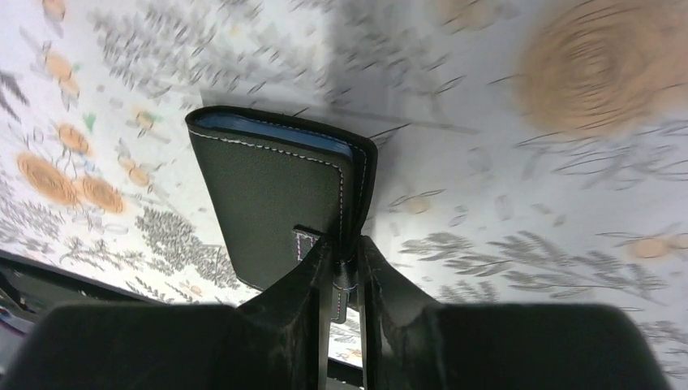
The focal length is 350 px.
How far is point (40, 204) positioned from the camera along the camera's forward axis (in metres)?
0.242

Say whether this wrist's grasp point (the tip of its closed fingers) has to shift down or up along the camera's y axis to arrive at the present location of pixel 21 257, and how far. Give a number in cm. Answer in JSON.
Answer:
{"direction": "down", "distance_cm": 3.4}

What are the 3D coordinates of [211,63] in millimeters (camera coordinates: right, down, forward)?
(-53, -52, 135)

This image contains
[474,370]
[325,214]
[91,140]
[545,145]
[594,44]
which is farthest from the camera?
[91,140]

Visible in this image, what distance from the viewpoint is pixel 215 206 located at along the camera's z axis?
0.552 feet

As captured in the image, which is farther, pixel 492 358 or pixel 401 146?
pixel 401 146

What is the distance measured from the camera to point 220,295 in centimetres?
25.2

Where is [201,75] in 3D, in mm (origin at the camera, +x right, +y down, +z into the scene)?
(-58, -50, 140)

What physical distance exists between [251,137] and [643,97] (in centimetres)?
12.7

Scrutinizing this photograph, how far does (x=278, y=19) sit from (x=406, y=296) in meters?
0.098

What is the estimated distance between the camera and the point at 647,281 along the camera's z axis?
143mm

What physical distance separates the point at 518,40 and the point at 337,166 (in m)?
0.068

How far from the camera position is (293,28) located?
0.387 feet

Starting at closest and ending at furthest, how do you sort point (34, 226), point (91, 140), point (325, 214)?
point (325, 214), point (91, 140), point (34, 226)

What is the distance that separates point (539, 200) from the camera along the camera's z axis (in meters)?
0.133

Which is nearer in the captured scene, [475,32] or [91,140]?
[475,32]

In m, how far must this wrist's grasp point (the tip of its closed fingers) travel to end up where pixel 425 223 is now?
0.037

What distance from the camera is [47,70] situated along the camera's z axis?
0.161m

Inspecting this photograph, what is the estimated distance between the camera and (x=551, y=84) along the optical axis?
10.7 cm

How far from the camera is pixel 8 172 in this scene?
22.6 cm

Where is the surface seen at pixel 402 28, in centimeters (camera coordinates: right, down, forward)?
(1.7, -5.3, 10.9)

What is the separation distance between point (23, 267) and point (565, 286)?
43.6 cm

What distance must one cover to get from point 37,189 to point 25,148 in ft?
0.126

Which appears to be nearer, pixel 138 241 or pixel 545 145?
pixel 545 145

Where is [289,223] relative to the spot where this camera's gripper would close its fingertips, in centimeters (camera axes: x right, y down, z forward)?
(-2.4, -0.8, 0.3)

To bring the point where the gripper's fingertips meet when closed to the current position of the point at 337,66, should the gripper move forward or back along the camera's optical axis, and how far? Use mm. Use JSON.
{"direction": "back", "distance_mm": 27}
